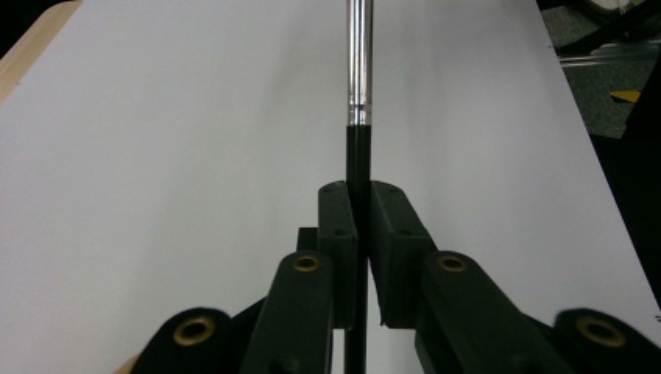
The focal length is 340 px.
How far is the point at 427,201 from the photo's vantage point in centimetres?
21.2

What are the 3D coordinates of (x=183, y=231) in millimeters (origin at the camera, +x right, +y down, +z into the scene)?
(-98, 29, 225)

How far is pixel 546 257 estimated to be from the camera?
0.602ft

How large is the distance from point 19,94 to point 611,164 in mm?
521

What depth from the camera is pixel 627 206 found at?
0.207m

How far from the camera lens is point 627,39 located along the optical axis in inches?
47.05

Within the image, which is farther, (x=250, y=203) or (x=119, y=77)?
(x=119, y=77)

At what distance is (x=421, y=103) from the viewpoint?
0.841 ft

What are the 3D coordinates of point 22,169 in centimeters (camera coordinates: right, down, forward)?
(-25.6, -1.5, 27.9)

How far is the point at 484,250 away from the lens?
0.191 meters

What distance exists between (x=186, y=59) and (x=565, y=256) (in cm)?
34.5

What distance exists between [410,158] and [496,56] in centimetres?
12.3

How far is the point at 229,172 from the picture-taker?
0.247 m

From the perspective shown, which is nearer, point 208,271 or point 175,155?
point 208,271

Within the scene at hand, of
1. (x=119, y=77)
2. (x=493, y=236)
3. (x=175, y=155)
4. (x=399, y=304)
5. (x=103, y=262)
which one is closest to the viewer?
(x=399, y=304)

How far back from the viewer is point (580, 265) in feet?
0.588

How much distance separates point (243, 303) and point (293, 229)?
0.052 meters
